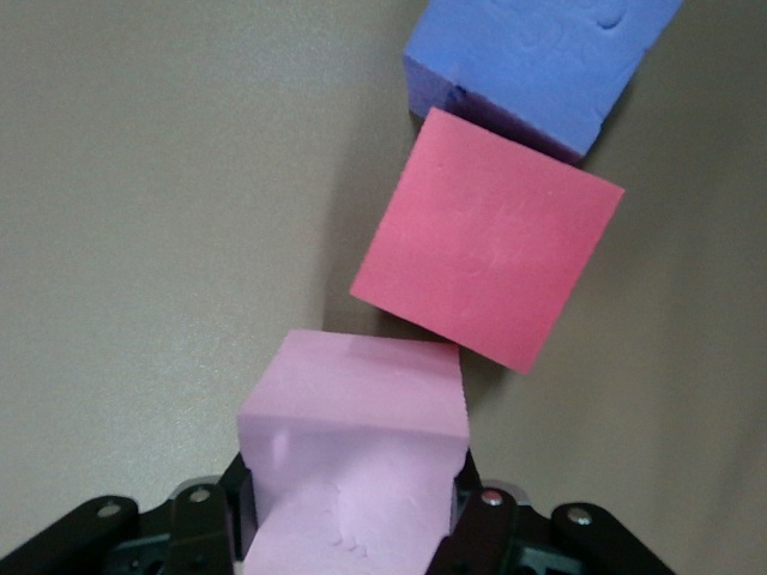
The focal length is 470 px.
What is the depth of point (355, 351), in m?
0.166
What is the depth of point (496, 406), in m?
0.208
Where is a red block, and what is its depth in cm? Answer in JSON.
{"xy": [485, 234], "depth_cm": 13.5}
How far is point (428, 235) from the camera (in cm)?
13.6
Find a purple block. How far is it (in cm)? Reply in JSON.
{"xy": [533, 60], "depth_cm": 12.6}
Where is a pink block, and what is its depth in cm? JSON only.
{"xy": [355, 462], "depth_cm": 13.2}
